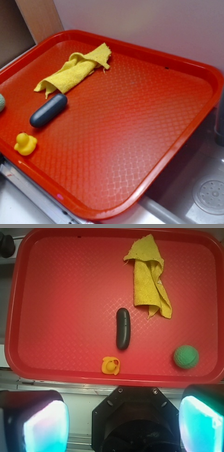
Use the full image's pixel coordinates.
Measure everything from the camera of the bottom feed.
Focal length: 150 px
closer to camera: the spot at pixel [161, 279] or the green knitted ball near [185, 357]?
The green knitted ball near [185, 357]
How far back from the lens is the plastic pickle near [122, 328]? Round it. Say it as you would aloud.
Ten inches
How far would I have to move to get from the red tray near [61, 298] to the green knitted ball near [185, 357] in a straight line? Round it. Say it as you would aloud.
Ten inches
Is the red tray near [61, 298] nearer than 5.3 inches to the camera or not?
No
